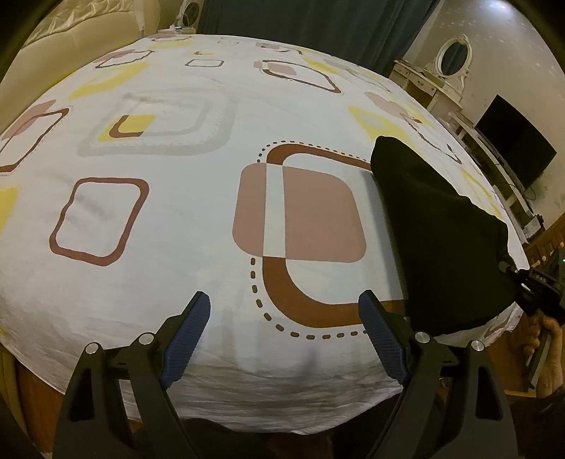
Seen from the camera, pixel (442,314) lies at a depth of 14.0 centimeters.
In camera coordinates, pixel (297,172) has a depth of 24.0 centimeters.
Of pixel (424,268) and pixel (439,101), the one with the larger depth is pixel (439,101).
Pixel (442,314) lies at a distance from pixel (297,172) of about 21.0 centimeters.
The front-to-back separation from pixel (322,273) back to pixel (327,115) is 19.0 centimeters.
